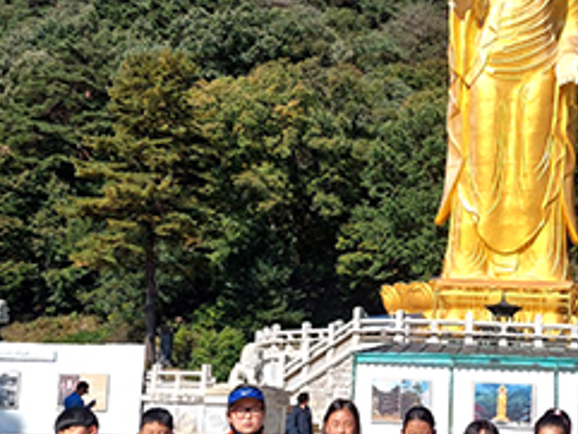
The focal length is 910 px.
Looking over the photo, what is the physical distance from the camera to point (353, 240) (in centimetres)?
2781

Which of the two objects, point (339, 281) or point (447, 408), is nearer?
point (447, 408)

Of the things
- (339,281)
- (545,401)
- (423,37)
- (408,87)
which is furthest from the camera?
(423,37)

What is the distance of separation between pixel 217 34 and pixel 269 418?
24186mm

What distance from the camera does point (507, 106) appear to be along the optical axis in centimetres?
1838

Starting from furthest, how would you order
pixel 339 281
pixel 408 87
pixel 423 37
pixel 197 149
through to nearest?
1. pixel 423 37
2. pixel 408 87
3. pixel 339 281
4. pixel 197 149

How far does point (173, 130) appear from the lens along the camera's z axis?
2406 cm

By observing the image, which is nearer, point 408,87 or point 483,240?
point 483,240

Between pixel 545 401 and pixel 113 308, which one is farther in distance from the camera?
pixel 113 308

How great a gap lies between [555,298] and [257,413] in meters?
14.3

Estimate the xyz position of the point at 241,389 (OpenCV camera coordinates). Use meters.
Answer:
(-0.20, 0.74, 3.89)

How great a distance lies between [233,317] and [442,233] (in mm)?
6703

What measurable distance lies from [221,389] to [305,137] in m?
14.9

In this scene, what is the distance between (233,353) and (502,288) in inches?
298

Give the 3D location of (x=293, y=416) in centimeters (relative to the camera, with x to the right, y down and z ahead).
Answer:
(5, 204, 925)

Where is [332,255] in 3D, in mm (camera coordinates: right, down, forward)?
(1465, 1286, 30228)

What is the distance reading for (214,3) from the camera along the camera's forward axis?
4154cm

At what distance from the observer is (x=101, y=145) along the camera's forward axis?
24056 millimetres

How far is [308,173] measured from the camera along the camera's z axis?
29601mm

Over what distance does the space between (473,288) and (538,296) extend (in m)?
1.28

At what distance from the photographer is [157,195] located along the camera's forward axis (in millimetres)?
23662

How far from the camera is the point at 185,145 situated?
24239 millimetres

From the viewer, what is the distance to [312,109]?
30203mm
